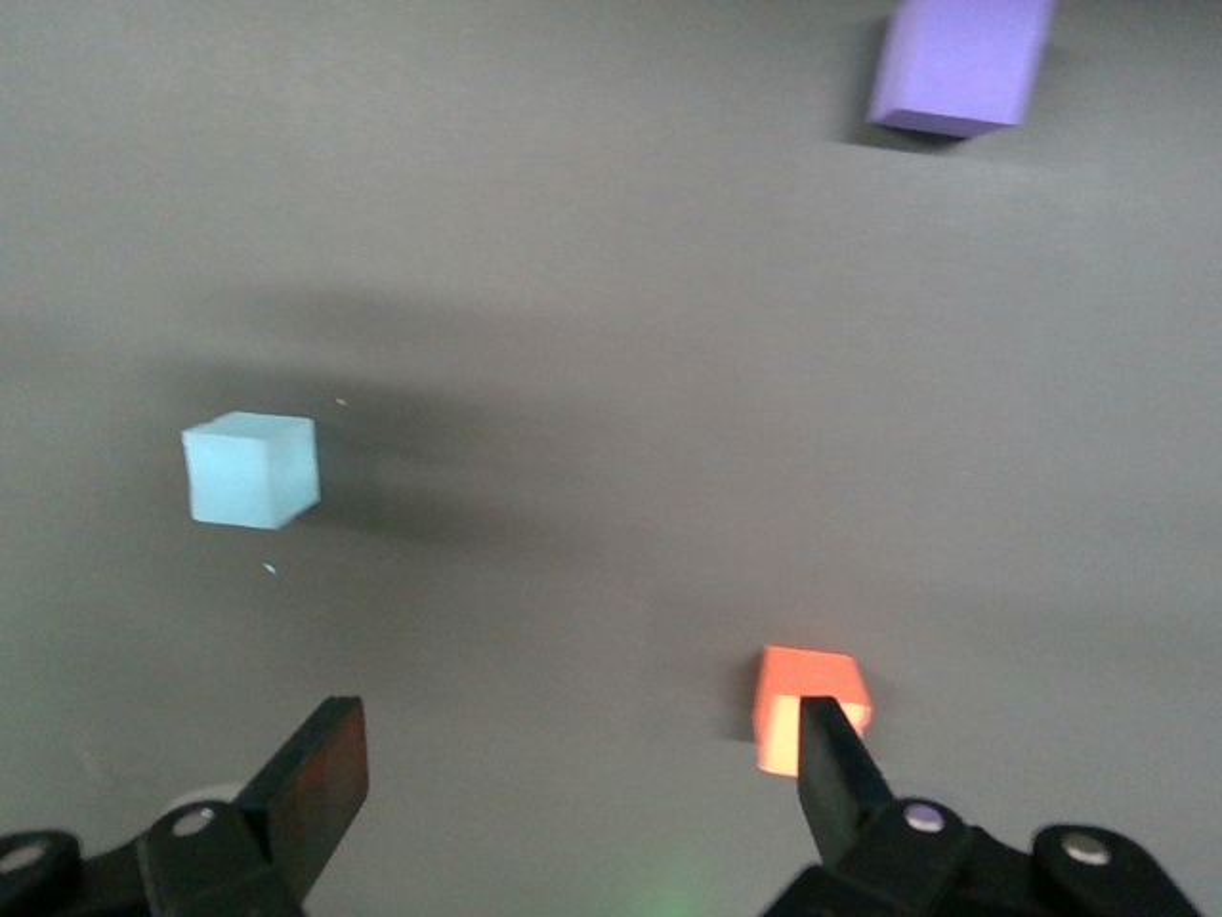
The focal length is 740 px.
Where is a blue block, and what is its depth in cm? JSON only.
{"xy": [251, 469], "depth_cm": 47.7}
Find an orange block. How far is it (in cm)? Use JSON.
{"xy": [806, 669], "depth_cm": 51.7}
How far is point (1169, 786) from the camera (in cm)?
54.6
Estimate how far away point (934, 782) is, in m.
0.563
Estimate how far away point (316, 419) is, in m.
0.524
